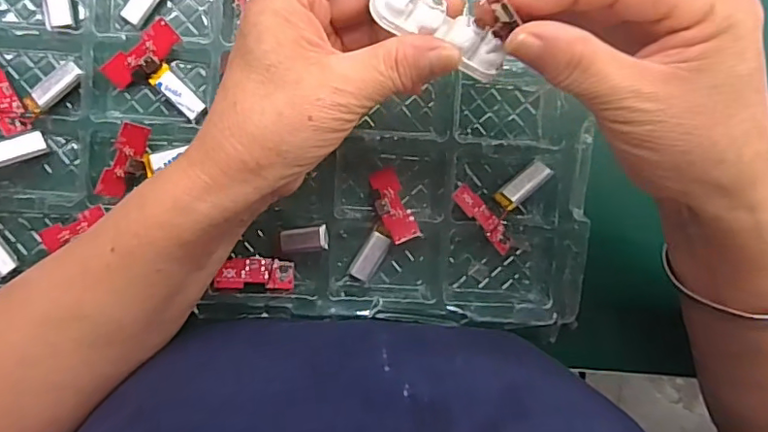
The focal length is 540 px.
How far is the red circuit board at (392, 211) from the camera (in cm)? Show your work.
Edge pixels: (377, 170), (408, 242)
Real span ≈ 4.4 cm
Span in the image = √((408 − 377)² + (242 − 170)²) = 78 px
Depth = focal length × real span / span in the image = 540 × 4.4 / 78 = 30.5 cm
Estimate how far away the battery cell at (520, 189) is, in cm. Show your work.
Edge pixels: (500, 207), (547, 165)
Real span ≈ 3.7 cm
Span in the image = √((547 − 500)² + (207 − 165)²) = 63 px
Depth = focal length × real span / span in the image = 540 × 3.7 / 63 = 31.7 cm
